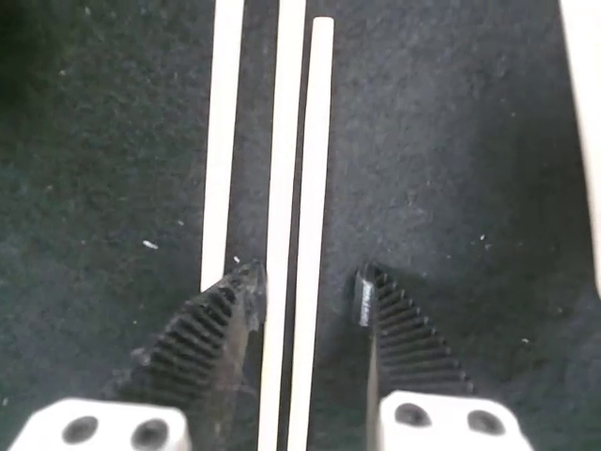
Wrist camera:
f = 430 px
Q1. Which would the camera see as farther away: the surface at (x=394, y=399) or the surface at (x=260, y=169)?
A) the surface at (x=260, y=169)
B) the surface at (x=394, y=399)
A1. A)

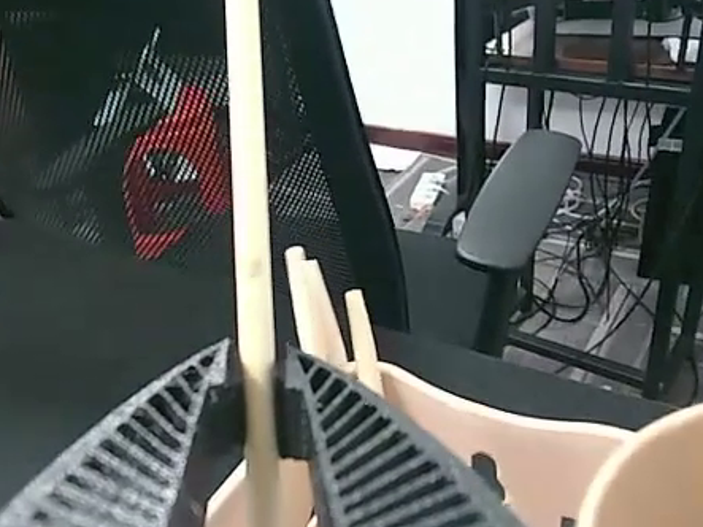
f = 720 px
Q2. Which would the camera see as farther away: the surface at (x=410, y=430) or the surface at (x=381, y=103)?
A) the surface at (x=381, y=103)
B) the surface at (x=410, y=430)
A2. A)

